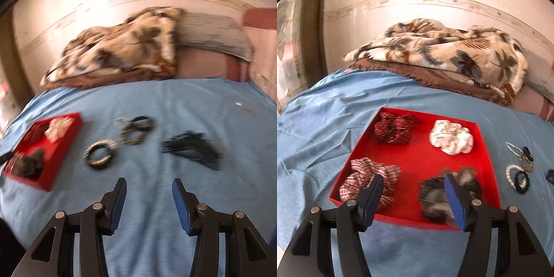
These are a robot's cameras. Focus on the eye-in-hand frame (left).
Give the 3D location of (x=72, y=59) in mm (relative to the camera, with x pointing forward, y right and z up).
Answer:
(545, -362, 430)

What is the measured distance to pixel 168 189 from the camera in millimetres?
185

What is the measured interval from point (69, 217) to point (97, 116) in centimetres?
34.1

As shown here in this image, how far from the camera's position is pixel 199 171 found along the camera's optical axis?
0.20 m

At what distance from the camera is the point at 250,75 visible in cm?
40.6

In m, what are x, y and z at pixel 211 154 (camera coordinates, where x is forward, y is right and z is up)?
(0.187, 0.118, -0.024)

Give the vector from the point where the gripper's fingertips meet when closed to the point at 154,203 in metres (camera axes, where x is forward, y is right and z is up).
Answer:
(0.045, 0.012, -0.050)

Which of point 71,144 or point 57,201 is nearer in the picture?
point 57,201

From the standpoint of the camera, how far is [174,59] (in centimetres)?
45.8

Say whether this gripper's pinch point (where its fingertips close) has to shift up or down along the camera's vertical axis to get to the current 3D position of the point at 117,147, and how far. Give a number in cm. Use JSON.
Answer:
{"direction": "up", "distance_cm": 2.6}

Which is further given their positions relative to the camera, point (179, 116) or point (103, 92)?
point (103, 92)

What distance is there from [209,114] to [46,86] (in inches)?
39.57

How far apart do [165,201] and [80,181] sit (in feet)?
0.51

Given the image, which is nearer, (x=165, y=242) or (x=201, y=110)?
(x=165, y=242)

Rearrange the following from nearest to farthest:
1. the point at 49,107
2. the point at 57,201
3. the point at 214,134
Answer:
the point at 57,201 → the point at 214,134 → the point at 49,107

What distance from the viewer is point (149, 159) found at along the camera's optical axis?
0.769ft

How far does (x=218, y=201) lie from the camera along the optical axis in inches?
5.90

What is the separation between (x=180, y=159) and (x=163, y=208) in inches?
3.72

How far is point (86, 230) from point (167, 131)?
0.25m

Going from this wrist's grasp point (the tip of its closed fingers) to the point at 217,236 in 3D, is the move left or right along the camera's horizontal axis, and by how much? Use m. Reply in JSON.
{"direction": "right", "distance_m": 0.027}

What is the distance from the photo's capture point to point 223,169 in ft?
0.61

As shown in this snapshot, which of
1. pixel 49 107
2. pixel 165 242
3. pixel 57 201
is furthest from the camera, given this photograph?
pixel 49 107

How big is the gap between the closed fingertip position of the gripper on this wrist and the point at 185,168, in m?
0.10

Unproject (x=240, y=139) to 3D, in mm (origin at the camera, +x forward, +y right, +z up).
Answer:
(224, 223, 3)

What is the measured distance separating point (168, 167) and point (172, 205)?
0.07 metres

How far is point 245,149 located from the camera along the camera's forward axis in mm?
202

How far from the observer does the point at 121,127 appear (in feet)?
1.04
